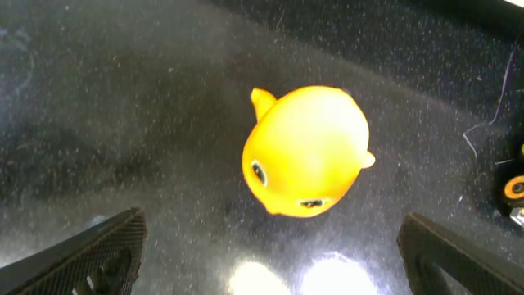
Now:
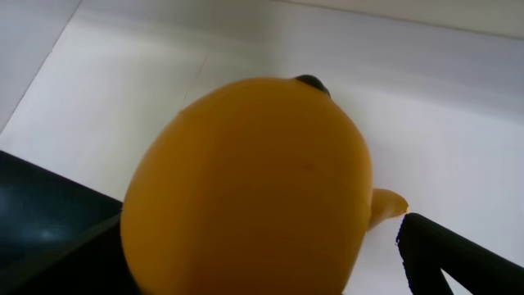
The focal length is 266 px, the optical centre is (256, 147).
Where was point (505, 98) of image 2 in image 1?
out of view
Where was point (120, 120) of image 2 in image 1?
out of view
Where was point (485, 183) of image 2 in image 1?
out of view
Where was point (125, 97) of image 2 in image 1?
out of view
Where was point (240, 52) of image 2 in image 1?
out of view
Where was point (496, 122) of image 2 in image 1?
out of view
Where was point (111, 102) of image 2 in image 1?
out of view
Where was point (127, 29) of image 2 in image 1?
out of view
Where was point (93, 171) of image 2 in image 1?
out of view
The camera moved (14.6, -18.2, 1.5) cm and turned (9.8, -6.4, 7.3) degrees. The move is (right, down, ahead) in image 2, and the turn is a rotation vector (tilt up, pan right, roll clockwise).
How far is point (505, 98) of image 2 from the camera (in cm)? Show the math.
In image 1: out of view, so can't triangulate
Depth ≈ 17.3 cm
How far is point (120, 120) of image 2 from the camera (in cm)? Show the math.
In image 1: out of view, so can't triangulate
Depth ≈ 22.0 cm
